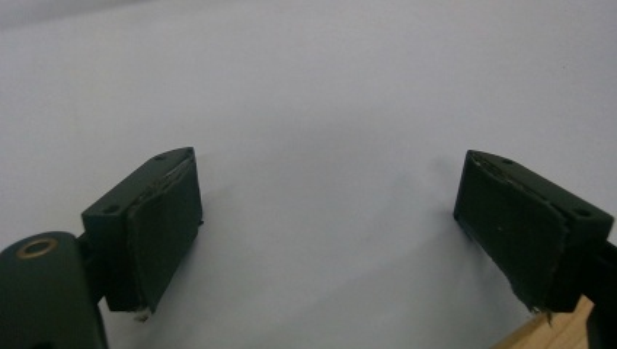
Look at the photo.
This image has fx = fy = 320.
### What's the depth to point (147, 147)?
Looks like 12 cm.

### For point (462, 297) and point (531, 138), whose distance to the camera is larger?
That would be point (531, 138).

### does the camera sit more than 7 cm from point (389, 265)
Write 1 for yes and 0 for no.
1

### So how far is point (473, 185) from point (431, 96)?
It comes to 6 cm.

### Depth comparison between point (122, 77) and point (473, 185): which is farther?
I think point (122, 77).

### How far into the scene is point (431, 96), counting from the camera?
About 14 cm from the camera.

